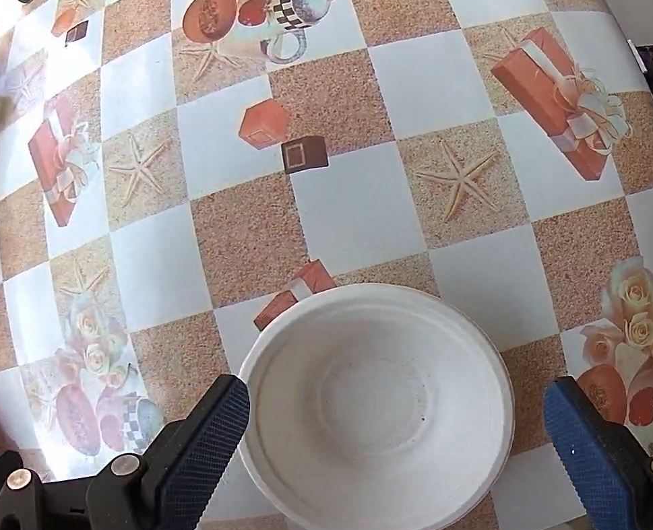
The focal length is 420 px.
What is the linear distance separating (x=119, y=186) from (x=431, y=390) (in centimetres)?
24.4

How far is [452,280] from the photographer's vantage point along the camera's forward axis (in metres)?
0.23

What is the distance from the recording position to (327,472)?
0.21 m

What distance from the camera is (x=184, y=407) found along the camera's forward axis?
0.25 m

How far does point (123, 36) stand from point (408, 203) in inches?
10.48

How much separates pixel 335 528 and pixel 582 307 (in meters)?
0.19

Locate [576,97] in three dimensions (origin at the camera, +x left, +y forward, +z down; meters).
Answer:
(-0.158, 0.218, -0.110)

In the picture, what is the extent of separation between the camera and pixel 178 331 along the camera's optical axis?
9.93 inches

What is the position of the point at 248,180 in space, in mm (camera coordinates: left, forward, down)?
(49, 251, -51)

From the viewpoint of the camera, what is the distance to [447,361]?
0.20 metres

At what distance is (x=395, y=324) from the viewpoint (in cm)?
20.5

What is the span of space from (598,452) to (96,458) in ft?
1.06

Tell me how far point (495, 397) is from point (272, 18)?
0.908ft

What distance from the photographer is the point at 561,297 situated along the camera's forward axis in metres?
0.22

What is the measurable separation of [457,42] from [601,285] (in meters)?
0.18

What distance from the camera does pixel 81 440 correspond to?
0.854 ft

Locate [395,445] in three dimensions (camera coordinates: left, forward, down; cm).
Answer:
(-3.7, 22.0, 10.4)

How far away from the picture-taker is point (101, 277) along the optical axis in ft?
0.87
